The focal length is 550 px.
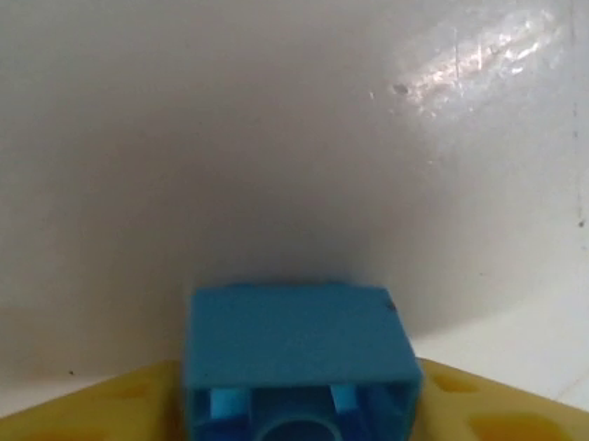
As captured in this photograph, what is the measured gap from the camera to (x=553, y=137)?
0.086 meters

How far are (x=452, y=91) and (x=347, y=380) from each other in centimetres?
4.3

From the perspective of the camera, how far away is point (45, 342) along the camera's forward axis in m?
0.094

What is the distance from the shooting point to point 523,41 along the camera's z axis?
0.077 meters

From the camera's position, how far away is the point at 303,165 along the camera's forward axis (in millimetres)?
83

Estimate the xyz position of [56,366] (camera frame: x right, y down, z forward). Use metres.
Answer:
(-0.042, 0.025, 0.097)

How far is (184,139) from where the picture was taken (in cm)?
7.8

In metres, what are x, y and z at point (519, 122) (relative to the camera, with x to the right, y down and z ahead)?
(0.034, -0.015, 0.084)

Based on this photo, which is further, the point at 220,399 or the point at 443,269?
the point at 443,269

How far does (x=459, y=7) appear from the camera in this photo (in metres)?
0.073

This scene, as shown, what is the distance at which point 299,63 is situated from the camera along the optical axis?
74mm

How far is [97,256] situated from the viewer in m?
0.086

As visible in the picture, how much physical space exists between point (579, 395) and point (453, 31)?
0.086 metres

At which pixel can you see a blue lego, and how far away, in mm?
(299, 373), 74 mm

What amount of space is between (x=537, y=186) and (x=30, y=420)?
82mm

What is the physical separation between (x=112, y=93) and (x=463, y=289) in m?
0.068

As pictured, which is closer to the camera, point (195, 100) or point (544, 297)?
point (195, 100)
